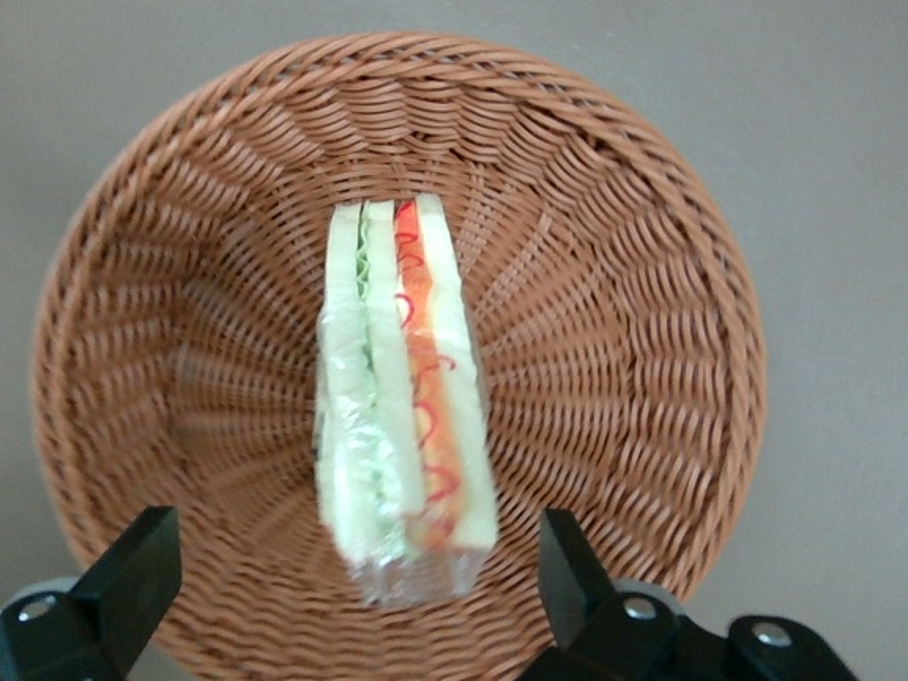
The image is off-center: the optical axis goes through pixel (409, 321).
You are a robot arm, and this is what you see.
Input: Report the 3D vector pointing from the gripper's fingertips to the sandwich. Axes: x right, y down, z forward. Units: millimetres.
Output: 9, -24, 30
